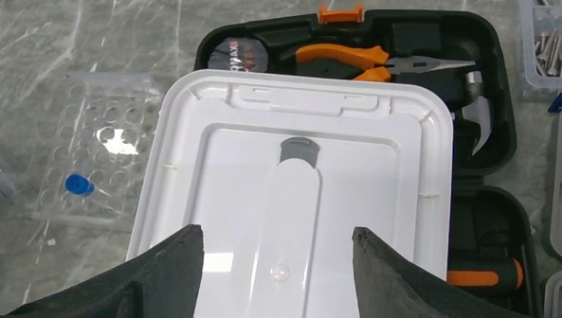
The range from the camera to the surface at (x=540, y=245) is 30.1 cm.
The additional distance from the camera to the surface at (x=49, y=118), beyond the white lid at pixel (x=300, y=243), is 10.7 cm.
Of the surface at (x=13, y=185) and the surface at (x=269, y=94), the one with the larger depth is the surface at (x=13, y=185).
From the viewpoint of this photo, the surface at (x=180, y=88) is 33.3 cm away.
Seen from the camera, the surface at (x=256, y=220) lies at a depth of 30.2 cm.
Looking through the camera, the surface at (x=82, y=305) is about 7.5 cm away.
The white lid at pixel (x=300, y=243) and the surface at (x=269, y=94) sit about 12.0 cm from each other.
